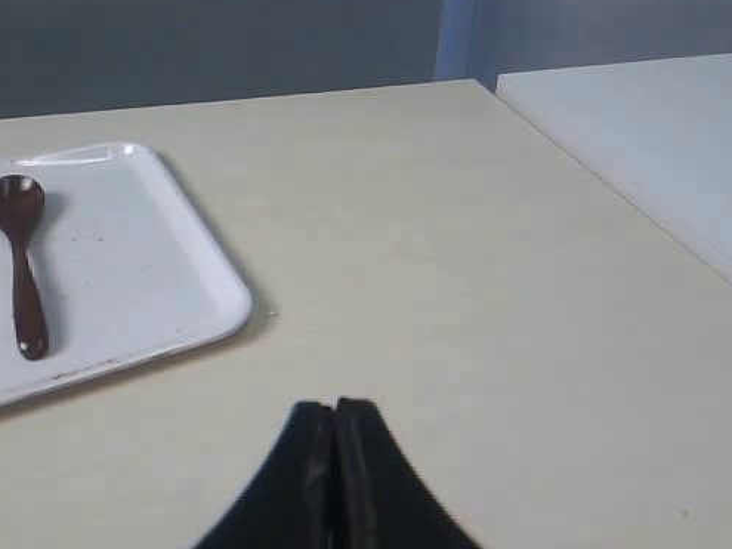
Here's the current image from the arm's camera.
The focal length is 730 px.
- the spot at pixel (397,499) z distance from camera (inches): 3.4
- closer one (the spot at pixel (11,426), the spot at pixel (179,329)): spot at pixel (11,426)
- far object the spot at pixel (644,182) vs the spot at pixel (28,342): spot at pixel (644,182)
